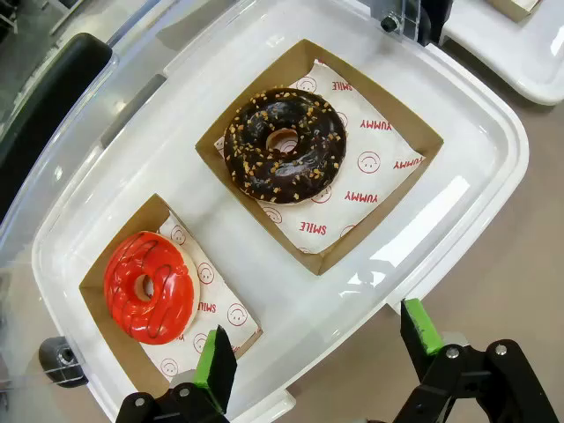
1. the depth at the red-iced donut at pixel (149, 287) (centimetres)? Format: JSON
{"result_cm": 24.8}
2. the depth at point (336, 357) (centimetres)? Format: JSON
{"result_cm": 23.1}
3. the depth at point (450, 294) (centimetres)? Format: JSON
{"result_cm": 21.7}
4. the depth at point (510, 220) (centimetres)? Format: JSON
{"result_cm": 21.2}
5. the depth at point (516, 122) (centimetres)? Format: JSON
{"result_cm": 19.6}
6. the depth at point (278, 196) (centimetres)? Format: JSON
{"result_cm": 22.1}
